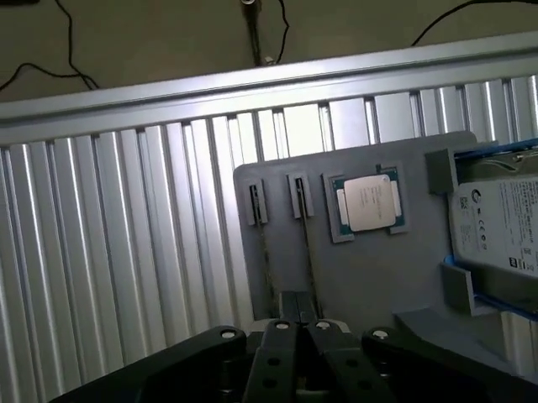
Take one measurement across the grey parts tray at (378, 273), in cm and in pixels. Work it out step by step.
Real size ≈ 17.3 cm
Edge pixels: (245, 257), (448, 229)
Size in the image = √((448 - 245)² + (257 - 229)²) = 205 px
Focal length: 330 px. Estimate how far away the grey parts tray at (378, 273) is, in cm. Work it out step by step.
Distance = focal length × real size / size in the image = 330 × 17.3 / 205 = 27.8 cm
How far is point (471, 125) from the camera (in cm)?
28.4
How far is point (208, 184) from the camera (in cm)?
28.7
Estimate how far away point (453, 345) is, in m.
0.209
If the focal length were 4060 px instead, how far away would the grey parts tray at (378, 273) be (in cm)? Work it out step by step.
Distance = focal length × real size / size in the image = 4060 × 17.3 / 205 = 342.6 cm
